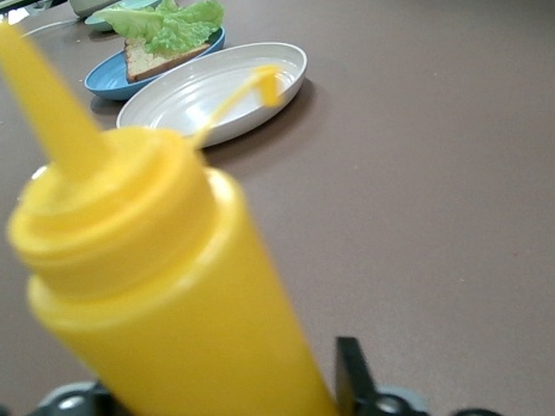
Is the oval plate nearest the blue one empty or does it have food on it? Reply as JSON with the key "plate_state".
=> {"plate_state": "empty"}
Along the viewing direction, how far away is the bottle near x=164, y=297? No need to be exact. Write numbers in words.
=> three inches
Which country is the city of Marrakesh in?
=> Marrakesh is in Morocco.
Measure the straight-line distance from the bottle near x=164, y=297 to the surface at x=358, y=124. No need to be exact. Write numbers in words.
=> twelve inches
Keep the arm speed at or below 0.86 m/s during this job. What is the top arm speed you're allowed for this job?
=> The top arm speed allowed is 0.86 m/s.
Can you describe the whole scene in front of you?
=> A yellow squeeze bottle is close to the camera, between dark gripper parts at the bottom of the view. Behind it on a brownish table are an empty pale plate and a blue plate holding bread topped with green lettuce. More dishes are partly visible at the far edge.
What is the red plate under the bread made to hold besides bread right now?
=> The plate is blue; it also holds lettuce.
From this vantage point, how far off is the surface at x=343, y=297? No need to be exact. Write numbers in words.
=> nine inches
